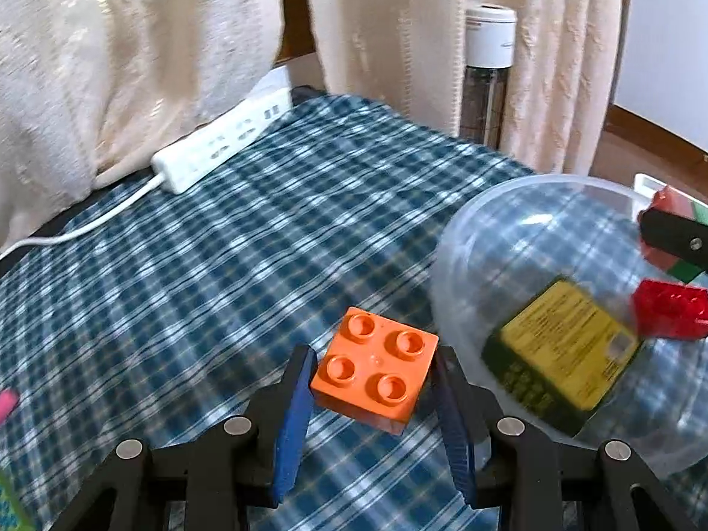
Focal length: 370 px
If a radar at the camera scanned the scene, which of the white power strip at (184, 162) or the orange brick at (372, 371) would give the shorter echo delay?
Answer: the orange brick
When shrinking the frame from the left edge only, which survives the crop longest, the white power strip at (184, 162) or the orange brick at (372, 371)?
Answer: the orange brick
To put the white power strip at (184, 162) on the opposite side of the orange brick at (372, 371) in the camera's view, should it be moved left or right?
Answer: right
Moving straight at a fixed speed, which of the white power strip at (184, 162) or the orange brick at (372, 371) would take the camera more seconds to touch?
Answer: the white power strip
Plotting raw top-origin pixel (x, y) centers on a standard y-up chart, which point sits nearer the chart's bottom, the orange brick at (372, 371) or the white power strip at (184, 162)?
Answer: the white power strip
